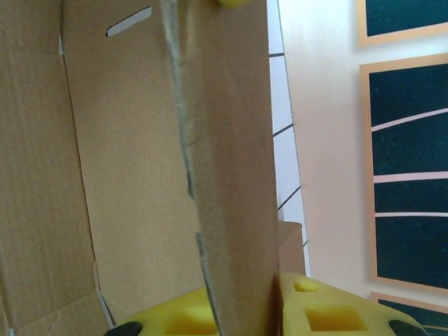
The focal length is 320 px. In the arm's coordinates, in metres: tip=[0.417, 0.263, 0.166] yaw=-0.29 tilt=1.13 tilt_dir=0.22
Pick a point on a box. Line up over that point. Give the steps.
Box: pixel (232, 177)
Where the gripper would land: (19, 242)
Gap right in the picture ≈ -0.033 m (as if seen from straight overhead; perspective puts the point's pixel right of the landing spot)
Gap up in the picture ≈ 0.034 m
Picture right, in the arm's axes = (cos(yaw), sin(yaw)) = (cos(-0.29), sin(-0.29)) = (0.958, -0.286)
Picture up, in the arm's axes = (-sin(yaw), cos(yaw)) = (0.286, 0.958)
Move = gap right * picture right + gap up * picture up = -0.033 * (0.958, -0.286) + 0.034 * (0.286, 0.958) = (-0.022, 0.042) m
Target = tip + move = (0.417, 0.263) + (-0.022, 0.042) = (0.395, 0.305) m
Length of the move = sqrt((-0.022)^2 + 0.042^2) = 0.047 m
Lined up already (within 0.02 m)? 0.047 >= 0.02, so no
